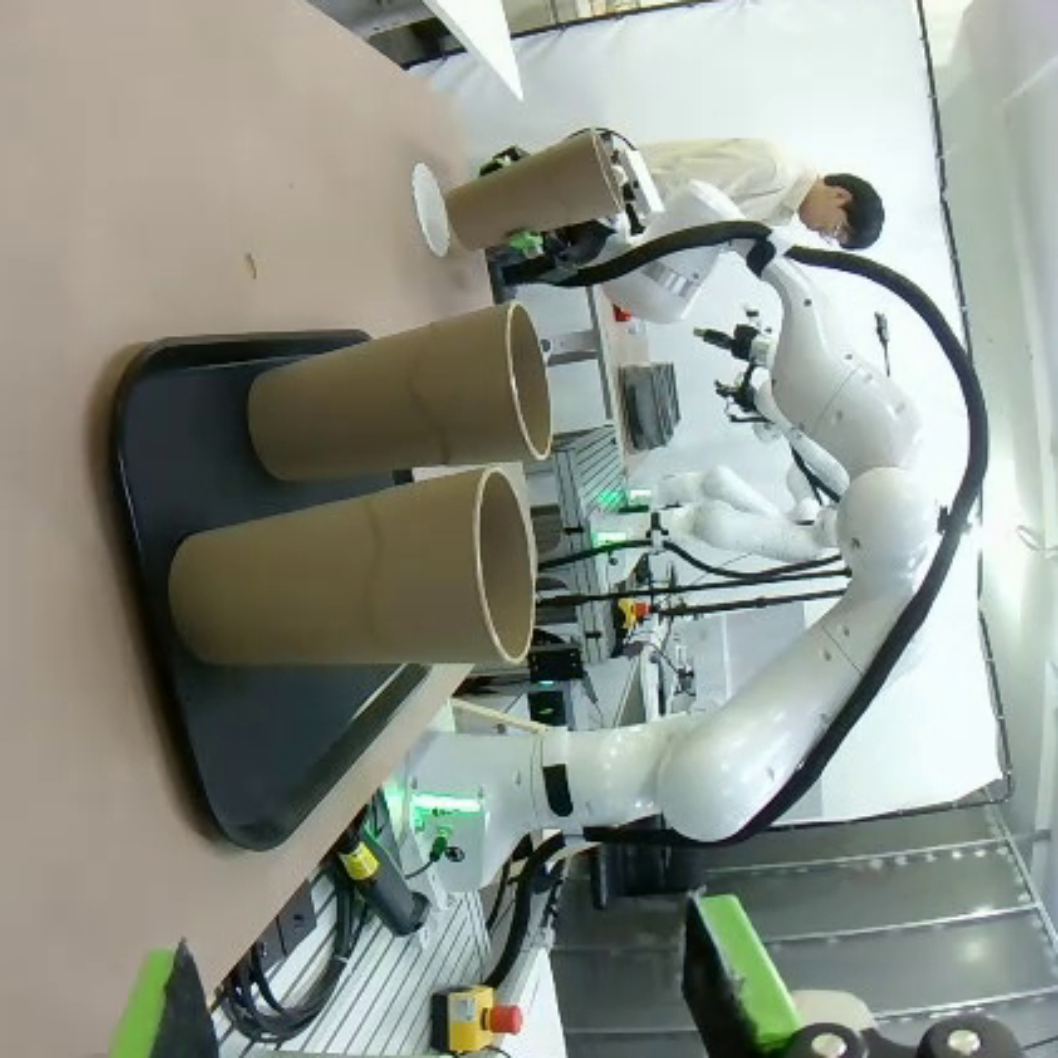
Determine whether the cup @ (438, 393) is narrower than 1 inch. True or false?
false

Length of the cup @ (438, 393)? No need to be exact. Write numbers in words.
seven inches

Give me the depth of the cup @ (438, 393). No need to be exact. Write numbers in words.
eighteen inches

